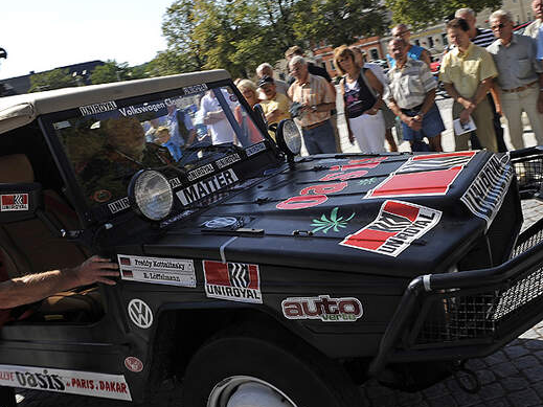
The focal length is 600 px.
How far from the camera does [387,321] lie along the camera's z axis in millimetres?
2236

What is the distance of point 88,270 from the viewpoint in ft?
9.27

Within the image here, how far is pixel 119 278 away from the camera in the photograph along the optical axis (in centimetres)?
288

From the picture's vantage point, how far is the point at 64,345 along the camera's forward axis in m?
3.25

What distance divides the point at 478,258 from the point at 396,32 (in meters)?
5.54

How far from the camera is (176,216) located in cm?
317

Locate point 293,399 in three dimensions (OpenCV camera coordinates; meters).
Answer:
(0.09, 0.79, 2.47)

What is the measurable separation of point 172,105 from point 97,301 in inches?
50.0

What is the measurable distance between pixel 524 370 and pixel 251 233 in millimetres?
1916

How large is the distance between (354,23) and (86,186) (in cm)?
5185

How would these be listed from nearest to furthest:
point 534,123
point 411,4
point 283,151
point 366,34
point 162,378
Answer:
point 162,378 < point 283,151 < point 534,123 < point 411,4 < point 366,34

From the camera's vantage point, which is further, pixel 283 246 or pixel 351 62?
pixel 351 62

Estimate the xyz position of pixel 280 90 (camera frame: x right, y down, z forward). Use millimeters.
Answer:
(130, -1561, 8221)

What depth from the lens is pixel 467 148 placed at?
755 centimetres

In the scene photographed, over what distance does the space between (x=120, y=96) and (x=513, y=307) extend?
234 centimetres

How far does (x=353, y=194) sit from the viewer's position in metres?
3.01

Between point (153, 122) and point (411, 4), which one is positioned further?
point (411, 4)

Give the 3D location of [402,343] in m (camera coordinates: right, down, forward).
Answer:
(0.49, 0.52, 2.26)

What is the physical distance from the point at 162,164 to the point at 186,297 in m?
1.10

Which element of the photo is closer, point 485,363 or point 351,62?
point 485,363

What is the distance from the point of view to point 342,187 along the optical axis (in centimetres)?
320

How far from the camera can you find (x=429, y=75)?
23.3ft

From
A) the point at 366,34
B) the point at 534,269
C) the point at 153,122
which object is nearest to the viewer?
the point at 534,269
